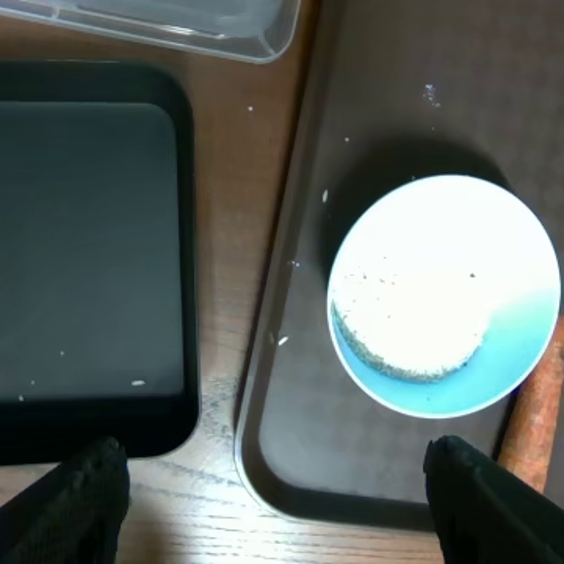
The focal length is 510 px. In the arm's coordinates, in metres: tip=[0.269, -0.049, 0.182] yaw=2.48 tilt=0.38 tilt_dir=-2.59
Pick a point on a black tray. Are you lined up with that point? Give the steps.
Black tray: pixel (3, 169)
Spot straight below the gripper: (222, 307)
Gap right in the image: about -0.112 m
Gap up in the image: about 0.074 m
Image right, in the arm's axes = (cos(yaw), sin(yaw)) = (cos(2.48), sin(2.48)) = (-0.789, 0.614)
Image up, in the arm's axes = (-sin(yaw), cos(yaw)) = (-0.614, -0.789)
Move = gap right * image right + gap up * image up = -0.112 * (-0.789, 0.614) + 0.074 * (-0.614, -0.789) = (0.043, -0.127) m
Target = tip + move = (0.269, -0.049) + (0.043, -0.127) = (0.312, -0.176) m
Length of the move = sqrt(0.043^2 + (-0.127)^2) = 0.134 m
Lined up (within 0.02 m)? 0.134 >= 0.02, so no
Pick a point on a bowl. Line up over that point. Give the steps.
Bowl: pixel (445, 281)
Spot straight below the gripper: (222, 307)
Gap right in the image: about 0.125 m
Gap up in the image: about 0.016 m
Image right, in the arm's axes = (cos(yaw), sin(yaw)) = (cos(2.48), sin(2.48)) = (-0.789, 0.614)
Image up, in the arm's axes = (-sin(yaw), cos(yaw)) = (-0.614, -0.789)
Move = gap right * image right + gap up * image up = 0.125 * (-0.789, 0.614) + 0.016 * (-0.614, -0.789) = (-0.108, 0.064) m
Target = tip + move = (0.269, -0.049) + (-0.108, 0.064) = (0.161, 0.015) m
Length of the move = sqrt((-0.108)^2 + 0.064^2) = 0.126 m
Lined up already (within 0.02 m)? 0.126 >= 0.02, so no
